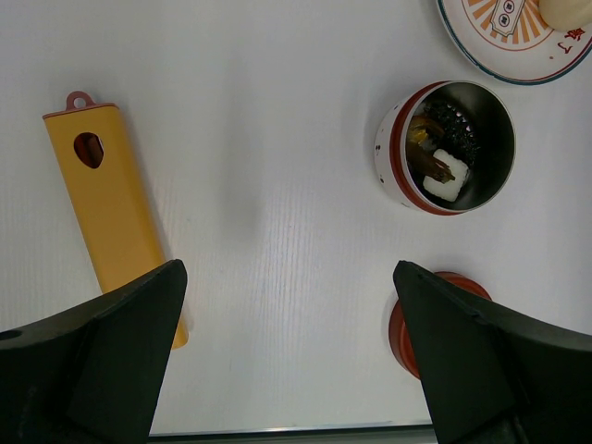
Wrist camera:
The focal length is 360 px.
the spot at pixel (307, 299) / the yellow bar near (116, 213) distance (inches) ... 7.1
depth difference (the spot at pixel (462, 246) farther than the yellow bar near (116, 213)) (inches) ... 3.8
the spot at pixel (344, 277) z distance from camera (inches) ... 13.6
